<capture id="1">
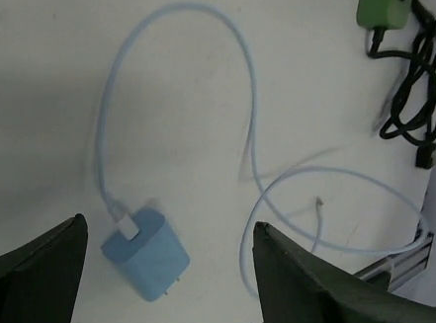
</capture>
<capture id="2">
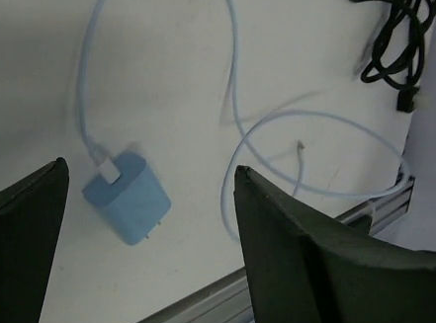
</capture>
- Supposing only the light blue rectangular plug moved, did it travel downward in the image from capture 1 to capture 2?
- No
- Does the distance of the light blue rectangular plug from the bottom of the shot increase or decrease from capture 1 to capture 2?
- Increase
